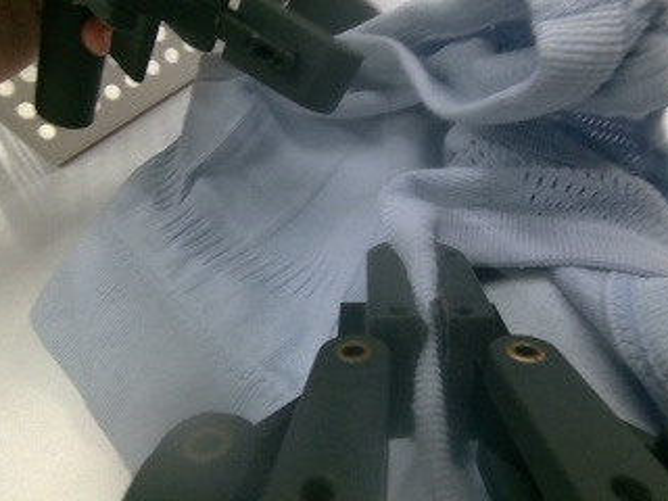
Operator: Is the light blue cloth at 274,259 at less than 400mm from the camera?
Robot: yep
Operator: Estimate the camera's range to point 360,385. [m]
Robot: 0.062
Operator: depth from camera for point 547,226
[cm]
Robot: 11.9
